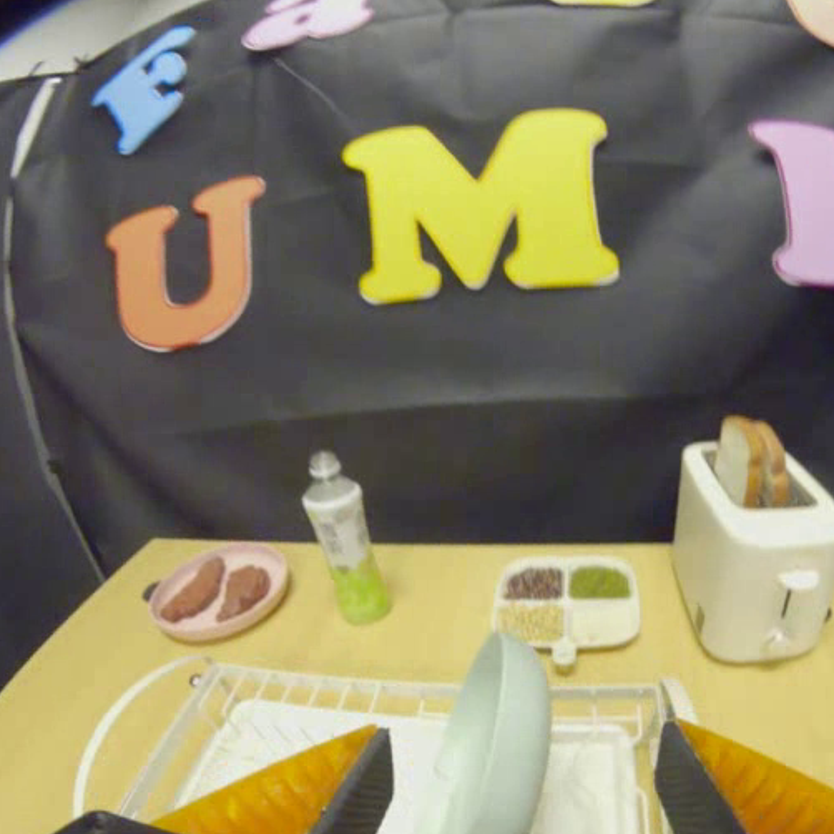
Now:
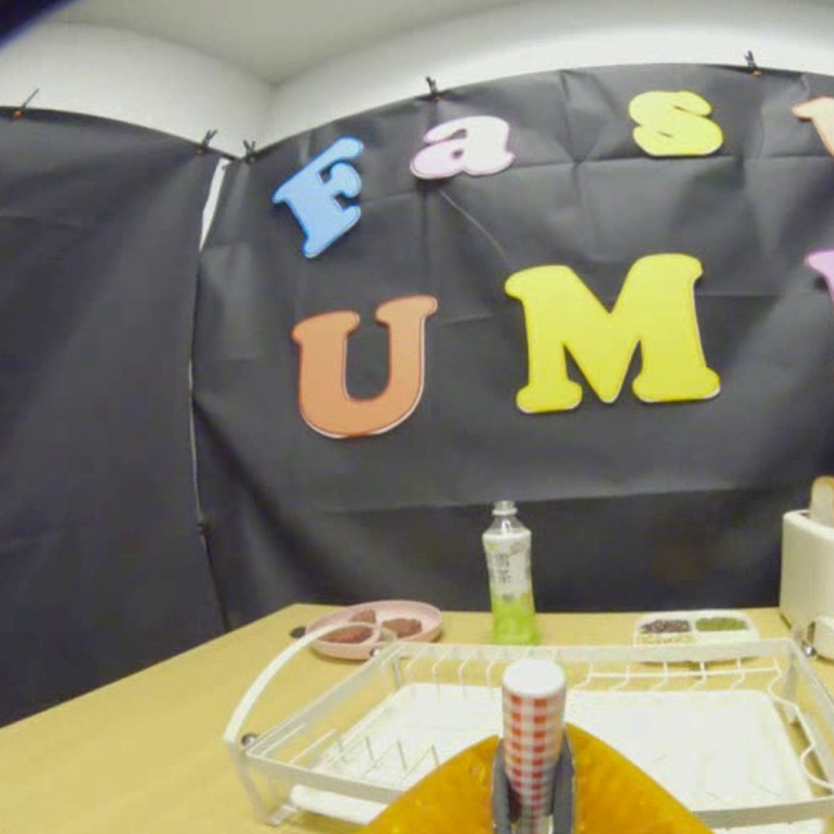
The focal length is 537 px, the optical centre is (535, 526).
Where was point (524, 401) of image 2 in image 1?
[369, 290]
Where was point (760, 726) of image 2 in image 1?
[612, 775]
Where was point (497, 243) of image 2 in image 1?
[338, 108]
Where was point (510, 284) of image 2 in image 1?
[350, 152]
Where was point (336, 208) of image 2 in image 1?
[156, 98]
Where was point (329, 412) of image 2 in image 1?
[151, 323]
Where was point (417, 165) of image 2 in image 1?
[252, 37]
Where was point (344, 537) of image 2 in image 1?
[184, 461]
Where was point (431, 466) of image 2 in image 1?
[267, 373]
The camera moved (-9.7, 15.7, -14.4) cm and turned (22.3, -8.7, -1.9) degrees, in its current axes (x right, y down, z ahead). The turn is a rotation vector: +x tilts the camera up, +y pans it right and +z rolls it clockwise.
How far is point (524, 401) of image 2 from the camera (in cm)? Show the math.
In image 1: (369, 290)
Lens distortion: too large to triangulate
Estimated depth ~ 92.8 cm
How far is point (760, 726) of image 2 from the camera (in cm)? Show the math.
In image 1: (612, 775)
Lens distortion: too large to triangulate
Estimated depth ~ 39.1 cm
